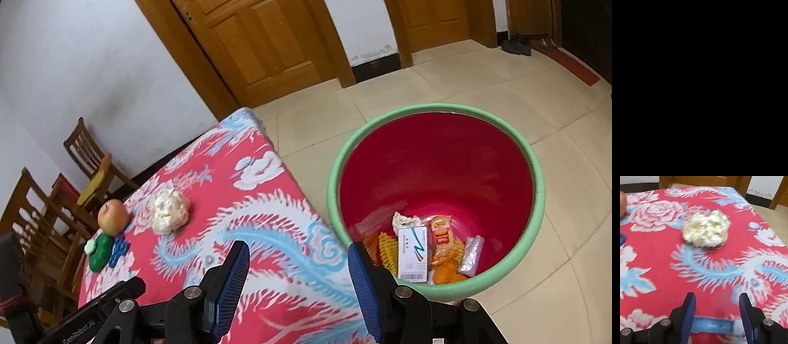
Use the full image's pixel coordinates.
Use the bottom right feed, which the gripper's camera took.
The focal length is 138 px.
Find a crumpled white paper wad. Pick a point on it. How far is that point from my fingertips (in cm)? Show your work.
Where the fingertips would meet: pixel (718, 296), depth ≈ 13.1 cm
Crumpled white paper wad: pixel (705, 231), depth ≈ 19.2 cm
Ahead = object depth − fingertip depth = 19.2 − 13.1 = 6.1 cm
Right of the fingertips ≈ -1.9 cm
Down from the fingertips ≈ -7.7 cm
Total distance = √(ahead² + right² + down²) = √(6.1² + (-1.9)² + (-7.7)²) = 10.0 cm
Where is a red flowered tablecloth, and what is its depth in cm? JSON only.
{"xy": [658, 256], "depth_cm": 19.4}
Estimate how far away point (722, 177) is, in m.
1.453
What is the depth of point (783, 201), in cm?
169.9
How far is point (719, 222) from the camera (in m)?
0.198
